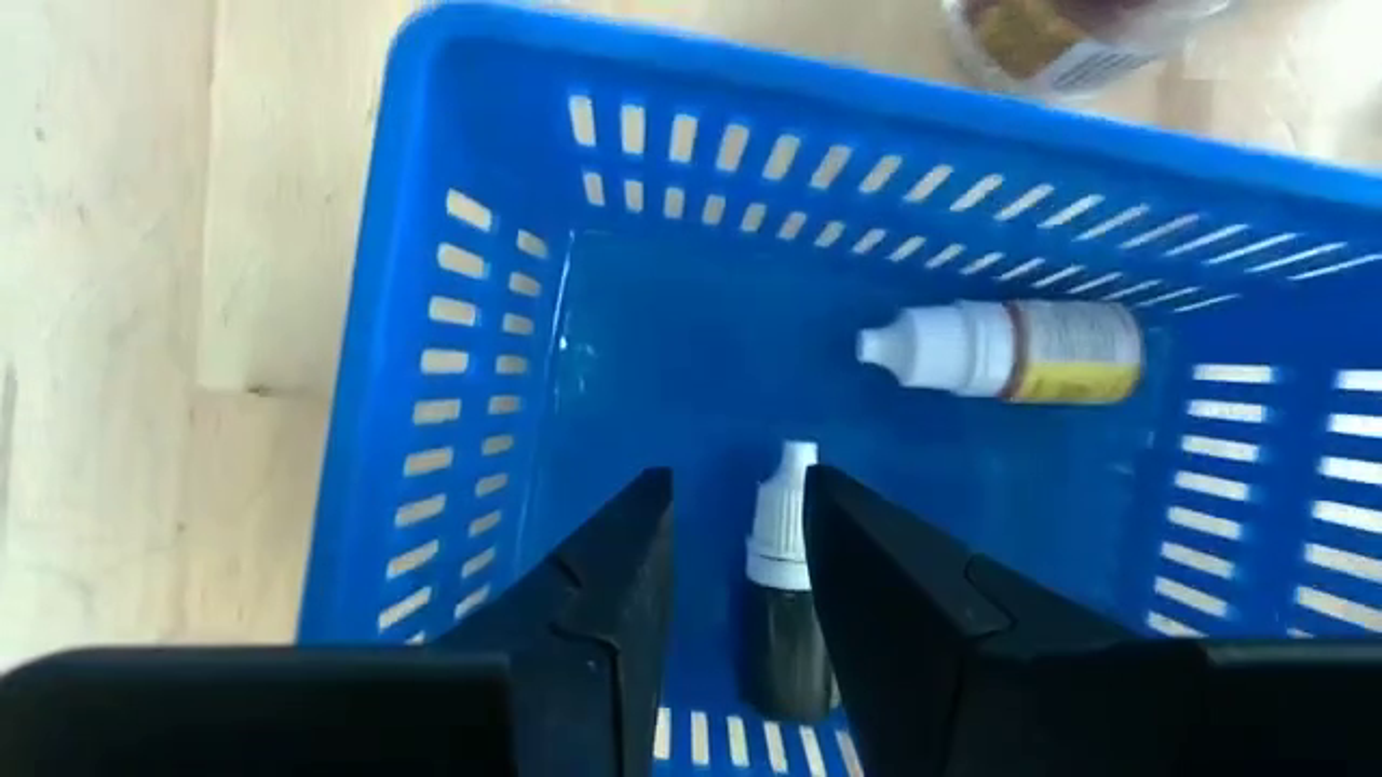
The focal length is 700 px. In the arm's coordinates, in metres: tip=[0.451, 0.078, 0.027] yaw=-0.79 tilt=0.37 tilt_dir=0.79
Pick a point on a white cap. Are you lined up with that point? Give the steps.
White cap: at (787, 573)
Where the gripper would land: (742, 483)
Gap right in the picture ≈ 0.007 m
Gap up in the picture ≈ -0.014 m
Picture right, in the arm's axes = (cos(yaw), sin(yaw)) = (cos(-0.79), sin(-0.79)) = (0.704, -0.710)
Picture up, in the arm's axes = (-sin(yaw), cos(yaw)) = (0.710, 0.704)
Move = gap right × picture right + gap up × picture up = 0.007 × (0.704, -0.710) + (-0.014) × (0.710, 0.704) = (-0.005, -0.015) m
Goal = tip + move = (0.451, 0.078) + (-0.005, -0.015) = (0.446, 0.063) m
Length of the move = √((-0.005)² + (-0.015)²) = 0.016 m
Lined up (within 0.02 m)? 0.016 < 0.02, so yes
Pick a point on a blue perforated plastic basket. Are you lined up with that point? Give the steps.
Blue perforated plastic basket: at (467, 324)
Where the gripper would land: (742, 483)
Gap right in the picture ≈ -0.043 m
Gap up in the picture ≈ 0.028 m
Picture right, in the arm's axes = (cos(yaw), sin(yaw)) = (cos(-0.79), sin(-0.79)) = (0.704, -0.710)
Picture up, in the arm's axes = (-sin(yaw), cos(yaw)) = (0.710, 0.704)
Move = gap right × picture right + gap up × picture up = -0.043 × (0.704, -0.710) + 0.028 × (0.710, 0.704) = (-0.010, 0.050) m
Goal = tip + move = (0.451, 0.078) + (-0.010, 0.050) = (0.441, 0.128) m
Length of the move = √((-0.010)² + 0.050²) = 0.051 m
Lined up (within 0.02 m)? 0.051 ≥ 0.02, so no
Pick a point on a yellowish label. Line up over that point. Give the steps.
Yellowish label: at (1076, 374)
Where the gripper would land: (742, 483)
Gap right in the picture ≈ 0.059 m
Gap up in the picture ≈ 0.021 m
Picture right, in the arm's axes = (cos(yaw), sin(yaw)) = (cos(-0.79), sin(-0.79)) = (0.704, -0.710)
Picture up, in the arm's axes = (-sin(yaw), cos(yaw)) = (0.710, 0.704)
Move = gap right × picture right + gap up × picture up = 0.059 × (0.704, -0.710) + 0.021 × (0.710, 0.704) = (0.056, -0.027) m
Goal = tip + move = (0.451, 0.078) + (0.056, -0.027) = (0.507, 0.051) m
Length of the move = √(0.056² + (-0.027)²) = 0.062 m
Already lined up (within 0.02 m)? 0.062 ≥ 0.02, so no
